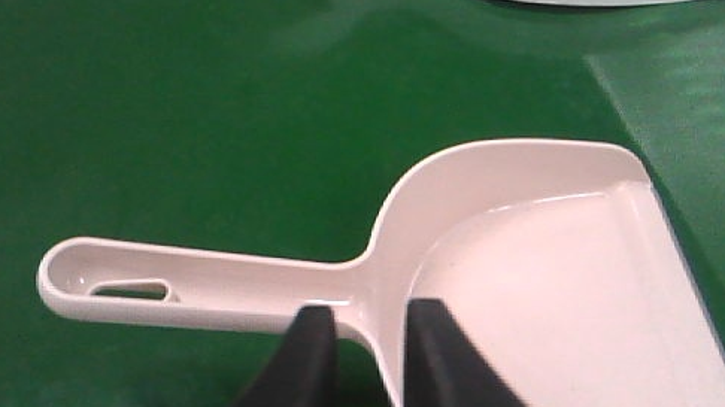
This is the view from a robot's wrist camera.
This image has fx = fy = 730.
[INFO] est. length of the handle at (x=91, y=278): 123 mm
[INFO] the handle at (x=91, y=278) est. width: 30 mm
